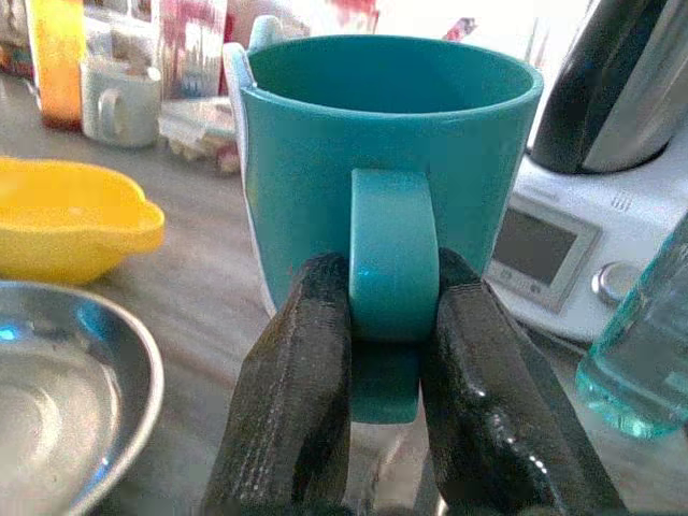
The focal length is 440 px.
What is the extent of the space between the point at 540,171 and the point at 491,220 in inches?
12.36

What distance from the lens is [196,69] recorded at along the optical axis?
574 mm

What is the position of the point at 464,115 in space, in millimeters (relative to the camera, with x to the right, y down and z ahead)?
(24, -27, 85)

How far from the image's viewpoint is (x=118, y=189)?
31.3 cm

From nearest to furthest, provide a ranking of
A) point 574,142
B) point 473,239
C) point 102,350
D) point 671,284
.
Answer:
point 473,239 < point 102,350 < point 671,284 < point 574,142

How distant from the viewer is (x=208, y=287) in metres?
0.318

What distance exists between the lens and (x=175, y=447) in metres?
0.200

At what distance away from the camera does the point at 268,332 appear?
67mm

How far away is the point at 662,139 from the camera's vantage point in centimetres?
36.0

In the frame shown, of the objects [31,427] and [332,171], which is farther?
[31,427]

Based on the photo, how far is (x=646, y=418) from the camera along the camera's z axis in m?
0.274

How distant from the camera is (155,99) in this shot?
1.661 feet

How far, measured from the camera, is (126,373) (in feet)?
0.681

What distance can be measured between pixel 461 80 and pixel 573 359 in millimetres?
285

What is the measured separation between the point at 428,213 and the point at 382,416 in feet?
0.128

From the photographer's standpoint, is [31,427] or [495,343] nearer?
[495,343]

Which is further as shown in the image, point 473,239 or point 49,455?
point 49,455

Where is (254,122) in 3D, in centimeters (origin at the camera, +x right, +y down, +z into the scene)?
(-2.0, -2.9, 9.8)

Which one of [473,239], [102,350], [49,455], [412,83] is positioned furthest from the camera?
[102,350]

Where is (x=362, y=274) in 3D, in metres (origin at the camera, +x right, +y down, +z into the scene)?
(0.003, 0.004, 0.070)

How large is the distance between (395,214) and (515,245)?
31.9 centimetres

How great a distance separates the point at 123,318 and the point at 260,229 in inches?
5.67

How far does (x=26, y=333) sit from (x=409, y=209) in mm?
233
